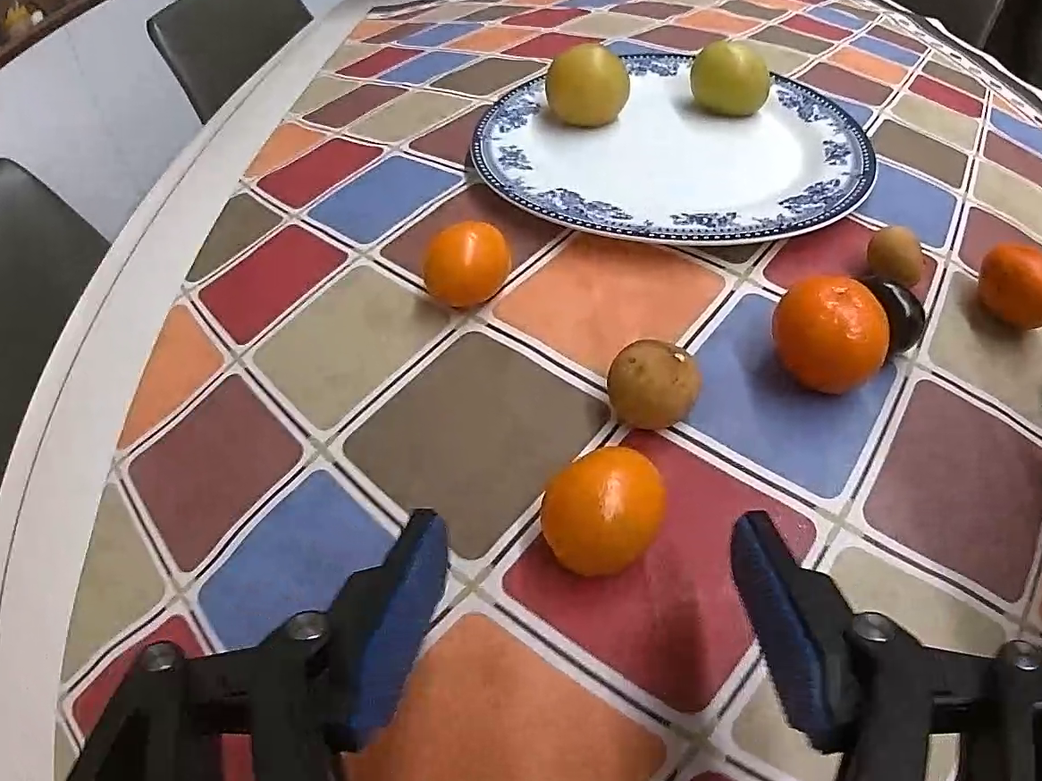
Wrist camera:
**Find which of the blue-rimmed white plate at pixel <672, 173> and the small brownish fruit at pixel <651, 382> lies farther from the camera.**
Ranking the blue-rimmed white plate at pixel <672, 173> and the small brownish fruit at pixel <651, 382> by depth, the farther comes out as the blue-rimmed white plate.

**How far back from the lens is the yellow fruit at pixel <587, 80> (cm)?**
In camera coordinates, the yellow fruit at pixel <587, 80> has a depth of 26.7 cm.

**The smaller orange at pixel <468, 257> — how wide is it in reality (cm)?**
The width across the smaller orange at pixel <468, 257> works out to 3.4 cm.

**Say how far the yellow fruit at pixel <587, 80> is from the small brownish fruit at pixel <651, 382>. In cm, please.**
The direct distance between the yellow fruit at pixel <587, 80> and the small brownish fruit at pixel <651, 382> works out to 19.7 cm.

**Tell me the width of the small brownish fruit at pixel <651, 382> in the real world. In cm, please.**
The true width of the small brownish fruit at pixel <651, 382> is 2.7 cm.

